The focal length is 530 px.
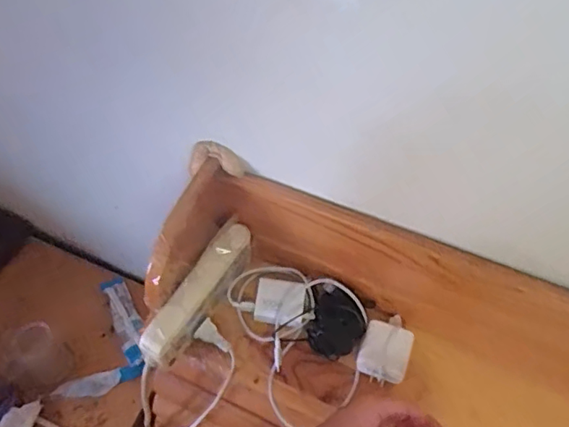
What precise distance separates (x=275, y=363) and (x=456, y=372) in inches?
8.21

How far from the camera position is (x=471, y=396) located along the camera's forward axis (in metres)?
0.600

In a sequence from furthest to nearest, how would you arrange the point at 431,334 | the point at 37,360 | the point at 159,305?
the point at 37,360
the point at 431,334
the point at 159,305

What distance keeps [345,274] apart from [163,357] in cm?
22.2

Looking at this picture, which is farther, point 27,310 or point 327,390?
point 27,310

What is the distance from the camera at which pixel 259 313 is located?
0.616 metres

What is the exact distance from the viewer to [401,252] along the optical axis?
0.528 m

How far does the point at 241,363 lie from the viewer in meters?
0.610

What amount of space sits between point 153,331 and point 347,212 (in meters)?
0.237

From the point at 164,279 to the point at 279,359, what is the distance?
0.547ft

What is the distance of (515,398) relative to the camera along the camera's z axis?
23.16 inches

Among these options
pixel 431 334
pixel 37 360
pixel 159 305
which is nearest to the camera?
pixel 159 305

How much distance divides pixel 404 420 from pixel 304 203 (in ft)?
0.743

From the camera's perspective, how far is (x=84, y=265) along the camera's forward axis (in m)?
1.054

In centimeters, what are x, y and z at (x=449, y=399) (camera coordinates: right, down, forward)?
(18.8, 21.3, 60.4)

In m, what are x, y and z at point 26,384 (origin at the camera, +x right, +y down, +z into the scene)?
(-0.450, 0.298, 0.930)

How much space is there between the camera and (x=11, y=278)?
3.419 ft

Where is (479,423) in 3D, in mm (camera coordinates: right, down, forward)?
(219, 235, 593)

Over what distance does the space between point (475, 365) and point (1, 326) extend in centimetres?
83.8

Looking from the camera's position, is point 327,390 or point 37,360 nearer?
point 327,390

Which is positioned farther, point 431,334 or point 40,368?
point 40,368

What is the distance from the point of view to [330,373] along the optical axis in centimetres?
60.6

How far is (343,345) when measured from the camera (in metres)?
0.601
